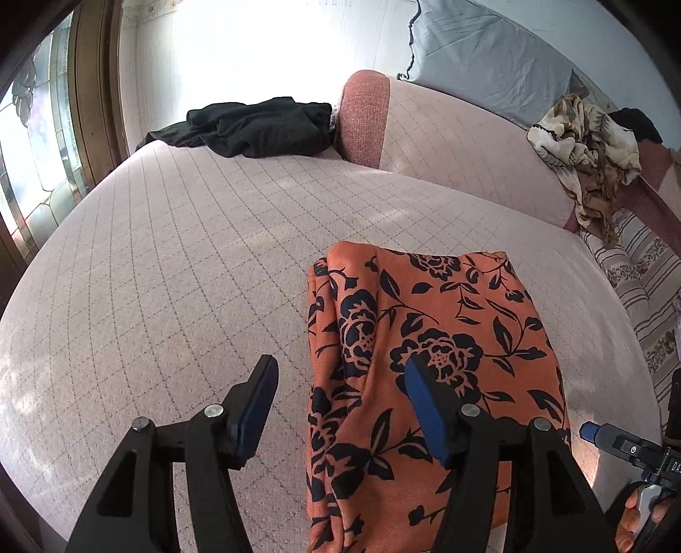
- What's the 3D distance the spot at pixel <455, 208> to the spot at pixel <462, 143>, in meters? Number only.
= 0.192
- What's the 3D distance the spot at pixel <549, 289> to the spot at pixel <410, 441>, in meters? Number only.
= 0.383
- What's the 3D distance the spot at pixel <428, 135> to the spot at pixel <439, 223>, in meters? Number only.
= 0.249
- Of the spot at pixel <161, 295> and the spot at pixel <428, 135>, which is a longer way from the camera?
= spot at pixel <428, 135>
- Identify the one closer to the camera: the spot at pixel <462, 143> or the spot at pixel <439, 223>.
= spot at pixel <439, 223>
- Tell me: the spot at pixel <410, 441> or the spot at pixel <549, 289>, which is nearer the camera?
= spot at pixel <410, 441>
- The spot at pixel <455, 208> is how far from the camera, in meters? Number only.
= 0.436
